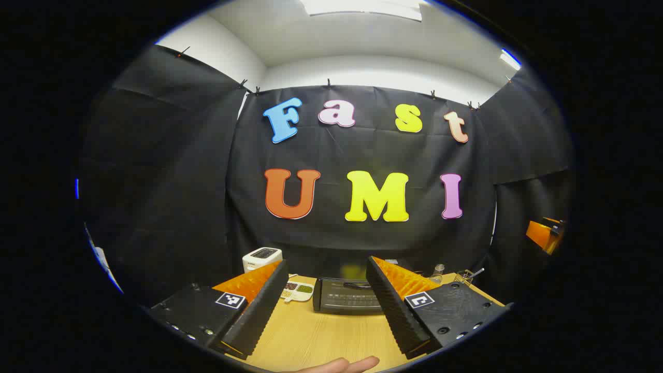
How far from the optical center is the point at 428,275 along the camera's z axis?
695mm

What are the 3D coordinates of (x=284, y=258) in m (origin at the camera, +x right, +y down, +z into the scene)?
(-0.239, 0.408, 0.779)

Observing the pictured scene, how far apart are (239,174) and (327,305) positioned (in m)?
0.824

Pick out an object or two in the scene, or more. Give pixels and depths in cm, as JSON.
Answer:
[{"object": "dark handle bar", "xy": [358, 285], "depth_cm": 37.7}, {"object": "white toaster", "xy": [262, 258], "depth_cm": 55.1}]

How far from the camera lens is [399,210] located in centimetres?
77.1

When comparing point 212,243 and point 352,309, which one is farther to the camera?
point 212,243

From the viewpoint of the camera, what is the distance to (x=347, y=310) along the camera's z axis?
383mm

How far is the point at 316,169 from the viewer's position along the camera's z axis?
82.7cm

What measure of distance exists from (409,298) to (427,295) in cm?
1.1

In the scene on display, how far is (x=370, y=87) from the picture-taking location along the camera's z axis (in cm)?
85.2

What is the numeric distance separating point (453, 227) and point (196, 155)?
4.594 feet

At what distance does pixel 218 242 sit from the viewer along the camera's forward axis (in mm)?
713

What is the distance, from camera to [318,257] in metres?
0.769

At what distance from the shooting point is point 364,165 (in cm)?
82.3

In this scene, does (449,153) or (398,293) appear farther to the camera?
(449,153)

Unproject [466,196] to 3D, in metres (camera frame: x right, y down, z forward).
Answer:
(0.787, 0.041, 0.712)

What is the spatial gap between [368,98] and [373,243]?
3.074 ft

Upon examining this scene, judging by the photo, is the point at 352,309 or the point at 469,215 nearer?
the point at 352,309
